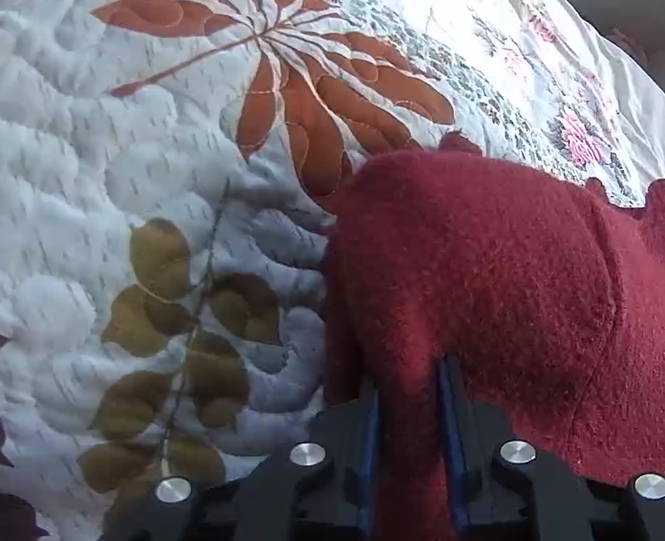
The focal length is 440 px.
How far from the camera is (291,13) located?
0.560 feet

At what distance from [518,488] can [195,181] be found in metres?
0.121

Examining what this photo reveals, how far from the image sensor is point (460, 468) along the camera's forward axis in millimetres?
75

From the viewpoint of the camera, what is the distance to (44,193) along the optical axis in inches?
4.04

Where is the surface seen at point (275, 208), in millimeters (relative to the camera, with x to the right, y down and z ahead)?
(-20, -21, 151)

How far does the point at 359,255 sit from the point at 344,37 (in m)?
0.121

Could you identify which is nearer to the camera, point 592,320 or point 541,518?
point 541,518

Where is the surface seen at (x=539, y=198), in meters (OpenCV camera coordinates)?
(0.077, -0.027, 0.151)

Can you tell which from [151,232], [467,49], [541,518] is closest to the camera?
[541,518]

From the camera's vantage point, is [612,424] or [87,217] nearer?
[87,217]

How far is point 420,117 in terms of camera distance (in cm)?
20.1

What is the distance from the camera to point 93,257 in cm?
11.0

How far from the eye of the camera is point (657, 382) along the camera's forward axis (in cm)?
14.4

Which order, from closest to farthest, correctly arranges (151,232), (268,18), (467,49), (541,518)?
(541,518)
(151,232)
(268,18)
(467,49)

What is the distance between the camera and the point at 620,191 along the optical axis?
0.689 m

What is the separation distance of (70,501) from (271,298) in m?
0.093

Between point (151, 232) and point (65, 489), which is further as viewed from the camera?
point (151, 232)

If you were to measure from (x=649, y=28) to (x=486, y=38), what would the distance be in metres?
1.477

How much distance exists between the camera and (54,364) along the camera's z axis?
0.099 metres

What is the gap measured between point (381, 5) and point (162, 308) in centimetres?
34.2

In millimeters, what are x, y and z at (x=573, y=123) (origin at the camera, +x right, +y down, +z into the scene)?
(454, -284, 718)

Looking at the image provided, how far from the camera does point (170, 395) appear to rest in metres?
0.119

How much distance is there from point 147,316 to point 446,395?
0.276 ft
